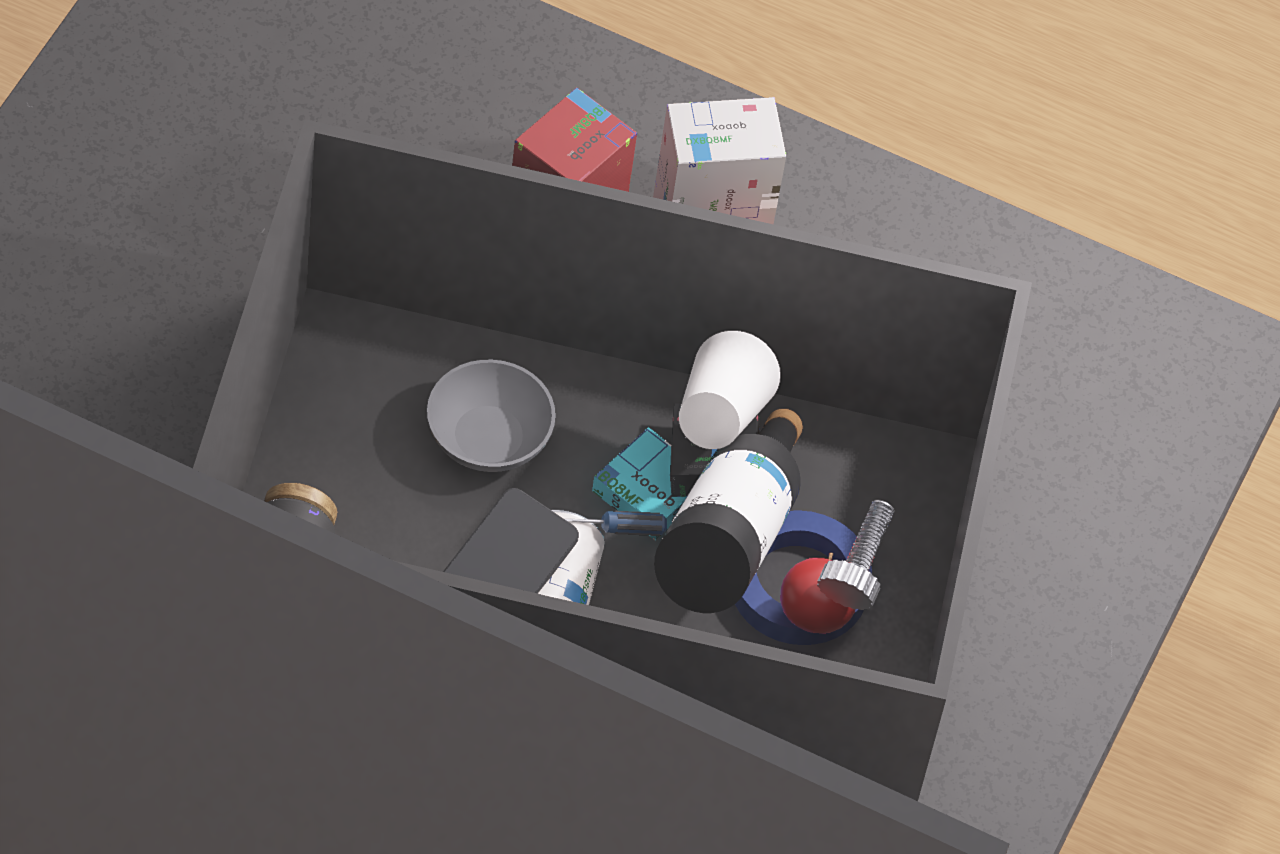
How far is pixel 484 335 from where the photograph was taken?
4.034m

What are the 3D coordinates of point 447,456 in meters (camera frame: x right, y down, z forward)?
(-0.159, 0.024, 3.963)

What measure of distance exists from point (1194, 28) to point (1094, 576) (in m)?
1.438

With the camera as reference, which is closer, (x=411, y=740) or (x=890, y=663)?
(x=411, y=740)

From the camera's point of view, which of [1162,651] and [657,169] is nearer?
[657,169]

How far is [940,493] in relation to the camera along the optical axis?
3.986m

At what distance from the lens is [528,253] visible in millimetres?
3938

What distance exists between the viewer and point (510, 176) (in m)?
3.858

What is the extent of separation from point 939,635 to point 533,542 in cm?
33.2

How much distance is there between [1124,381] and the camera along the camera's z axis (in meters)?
4.069

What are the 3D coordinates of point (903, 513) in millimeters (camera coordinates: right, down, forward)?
(218, 72, 3972)

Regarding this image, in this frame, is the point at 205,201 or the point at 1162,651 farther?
the point at 1162,651

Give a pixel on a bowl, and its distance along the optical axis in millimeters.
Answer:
[491, 415], 3985 millimeters

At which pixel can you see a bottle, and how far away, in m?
(731,518), 3.696 m

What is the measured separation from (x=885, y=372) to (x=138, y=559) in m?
0.851

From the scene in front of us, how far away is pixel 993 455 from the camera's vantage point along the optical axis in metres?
3.749

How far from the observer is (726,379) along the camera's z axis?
383.0 centimetres

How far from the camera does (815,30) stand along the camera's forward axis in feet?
17.103

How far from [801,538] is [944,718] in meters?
0.194
